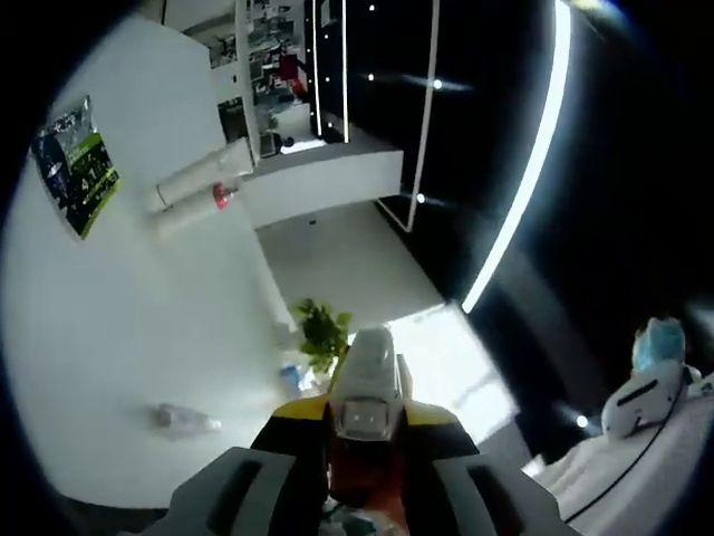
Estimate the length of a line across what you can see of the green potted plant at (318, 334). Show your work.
True size ≈ 35.0 cm
Edge pixels: (314, 371), (323, 304)
Size in the image = √((323 - 314)² + (371 - 304)²) = 68 px
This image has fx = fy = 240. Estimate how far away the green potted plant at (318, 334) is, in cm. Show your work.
Distance from the camera = focal length · true size / size in the image = 240 · 35.0 / 68 = 123.5 cm
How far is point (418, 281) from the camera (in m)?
3.13
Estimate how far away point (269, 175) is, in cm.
222.3
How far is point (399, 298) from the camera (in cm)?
296.5
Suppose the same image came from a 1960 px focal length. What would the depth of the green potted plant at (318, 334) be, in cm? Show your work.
Distance from the camera = focal length · true size / size in the image = 1960 · 35.0 / 68 = 1008.8 cm
